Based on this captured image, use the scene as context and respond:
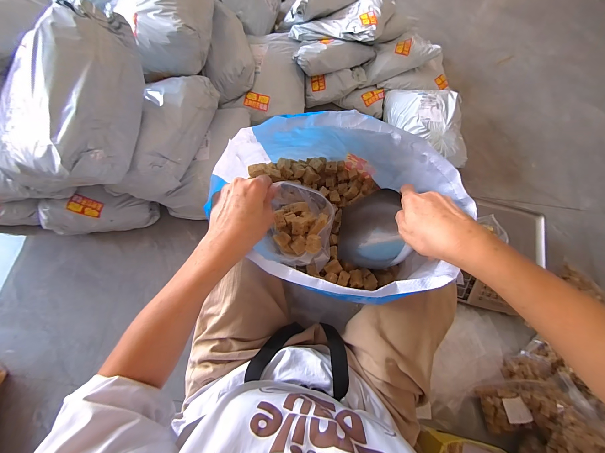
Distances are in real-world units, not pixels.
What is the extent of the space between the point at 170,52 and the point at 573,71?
5.491 ft

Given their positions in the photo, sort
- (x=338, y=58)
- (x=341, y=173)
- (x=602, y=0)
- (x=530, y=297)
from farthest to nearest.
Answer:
(x=602, y=0), (x=338, y=58), (x=341, y=173), (x=530, y=297)

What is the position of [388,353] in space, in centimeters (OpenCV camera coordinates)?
(14.4, 21.3, 44.1)

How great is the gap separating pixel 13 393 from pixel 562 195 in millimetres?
1903

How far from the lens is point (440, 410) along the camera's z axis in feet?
2.488

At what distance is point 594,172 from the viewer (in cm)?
100.0

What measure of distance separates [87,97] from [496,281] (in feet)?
2.431

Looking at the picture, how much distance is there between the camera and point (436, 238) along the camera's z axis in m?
0.277

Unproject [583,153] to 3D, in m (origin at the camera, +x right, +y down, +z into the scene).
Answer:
(1.085, -0.283, 1.013)

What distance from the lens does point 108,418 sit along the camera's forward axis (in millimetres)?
245

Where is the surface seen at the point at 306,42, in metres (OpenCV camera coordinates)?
(0.015, -0.664, 0.944)

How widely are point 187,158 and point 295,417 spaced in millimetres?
687

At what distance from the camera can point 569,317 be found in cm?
21.7

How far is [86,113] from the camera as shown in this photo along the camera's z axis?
522 mm

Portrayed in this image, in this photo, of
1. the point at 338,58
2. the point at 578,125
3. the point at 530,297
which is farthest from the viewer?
the point at 578,125

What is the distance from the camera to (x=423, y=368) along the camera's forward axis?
1.434 ft

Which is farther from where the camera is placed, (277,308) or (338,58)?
(338,58)

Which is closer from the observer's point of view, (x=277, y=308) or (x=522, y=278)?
(x=522, y=278)

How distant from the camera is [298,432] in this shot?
245mm

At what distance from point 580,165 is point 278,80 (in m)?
1.202

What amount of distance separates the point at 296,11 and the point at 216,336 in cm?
109.5

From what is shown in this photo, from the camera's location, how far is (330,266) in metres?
0.440

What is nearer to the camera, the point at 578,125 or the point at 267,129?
the point at 267,129
